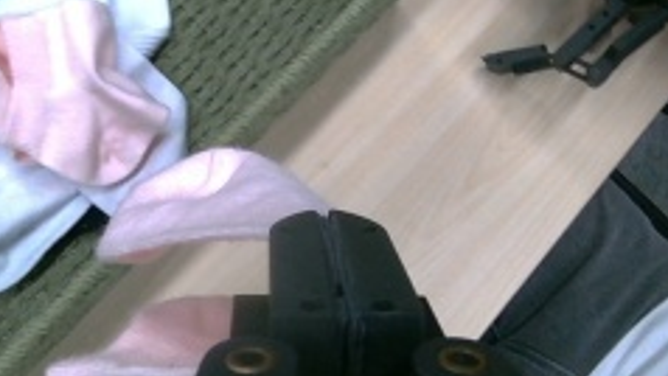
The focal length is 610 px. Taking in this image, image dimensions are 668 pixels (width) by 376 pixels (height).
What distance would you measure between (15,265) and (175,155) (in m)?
0.10

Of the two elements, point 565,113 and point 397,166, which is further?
point 565,113

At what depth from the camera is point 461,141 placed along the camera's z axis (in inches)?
16.52

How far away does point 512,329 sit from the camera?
51.3cm

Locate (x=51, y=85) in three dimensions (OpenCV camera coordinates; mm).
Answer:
(-135, -49, 280)

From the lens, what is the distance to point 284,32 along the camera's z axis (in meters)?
0.38

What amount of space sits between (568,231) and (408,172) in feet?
0.64

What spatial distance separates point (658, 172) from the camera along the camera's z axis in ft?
4.50

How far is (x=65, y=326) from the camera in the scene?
25.8 centimetres

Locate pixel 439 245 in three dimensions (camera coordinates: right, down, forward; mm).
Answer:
(66, 38, 403)

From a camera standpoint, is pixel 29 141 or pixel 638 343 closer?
pixel 29 141

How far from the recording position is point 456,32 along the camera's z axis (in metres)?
0.43

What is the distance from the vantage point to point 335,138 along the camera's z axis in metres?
0.39

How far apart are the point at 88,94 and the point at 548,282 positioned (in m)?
0.40

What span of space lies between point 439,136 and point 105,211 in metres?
0.22

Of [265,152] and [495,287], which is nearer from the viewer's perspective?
[265,152]

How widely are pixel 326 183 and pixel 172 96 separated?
10.8 centimetres

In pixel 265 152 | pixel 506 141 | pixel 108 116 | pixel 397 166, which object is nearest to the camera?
pixel 108 116

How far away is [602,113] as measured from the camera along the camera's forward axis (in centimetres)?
46.1

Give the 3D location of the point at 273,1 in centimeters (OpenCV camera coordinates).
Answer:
(-3.9, -11.5, 38.3)

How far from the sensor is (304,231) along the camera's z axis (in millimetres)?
110

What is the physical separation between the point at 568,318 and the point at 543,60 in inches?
8.73

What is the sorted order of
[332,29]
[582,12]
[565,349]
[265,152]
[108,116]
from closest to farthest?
[332,29], [108,116], [265,152], [582,12], [565,349]
